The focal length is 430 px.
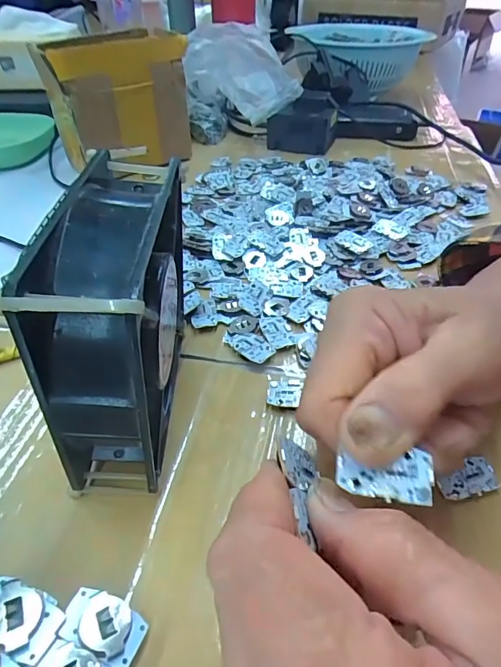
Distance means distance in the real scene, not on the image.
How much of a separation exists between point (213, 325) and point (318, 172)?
24.0 centimetres

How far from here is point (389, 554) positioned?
110 mm

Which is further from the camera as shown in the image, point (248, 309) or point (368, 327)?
point (248, 309)

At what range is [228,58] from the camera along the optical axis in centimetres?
52.6

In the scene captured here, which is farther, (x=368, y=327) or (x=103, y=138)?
(x=103, y=138)

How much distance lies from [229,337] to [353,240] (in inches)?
5.65

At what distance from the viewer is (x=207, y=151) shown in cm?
55.2

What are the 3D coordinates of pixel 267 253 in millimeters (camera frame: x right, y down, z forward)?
(14, -63, 337)

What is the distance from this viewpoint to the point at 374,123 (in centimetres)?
56.3

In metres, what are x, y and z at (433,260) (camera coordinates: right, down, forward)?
(0.146, -0.059, 0.339)

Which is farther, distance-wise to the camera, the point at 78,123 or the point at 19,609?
the point at 78,123

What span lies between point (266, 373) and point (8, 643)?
0.553 feet

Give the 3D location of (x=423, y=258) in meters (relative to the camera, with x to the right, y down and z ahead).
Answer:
(0.139, -0.060, 0.340)

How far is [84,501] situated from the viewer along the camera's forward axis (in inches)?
7.93

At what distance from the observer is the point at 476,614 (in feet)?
0.310

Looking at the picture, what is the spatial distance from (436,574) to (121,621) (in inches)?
4.54

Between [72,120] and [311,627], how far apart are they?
47.0cm

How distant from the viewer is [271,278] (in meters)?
0.319

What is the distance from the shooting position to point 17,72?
1.902ft

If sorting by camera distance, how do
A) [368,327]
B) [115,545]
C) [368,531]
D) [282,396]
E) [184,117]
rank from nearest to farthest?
[368,531]
[368,327]
[115,545]
[282,396]
[184,117]

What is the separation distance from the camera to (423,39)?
25.15 inches

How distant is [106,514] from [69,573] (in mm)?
27

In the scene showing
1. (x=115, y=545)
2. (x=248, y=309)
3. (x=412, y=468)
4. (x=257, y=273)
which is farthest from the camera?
(x=257, y=273)
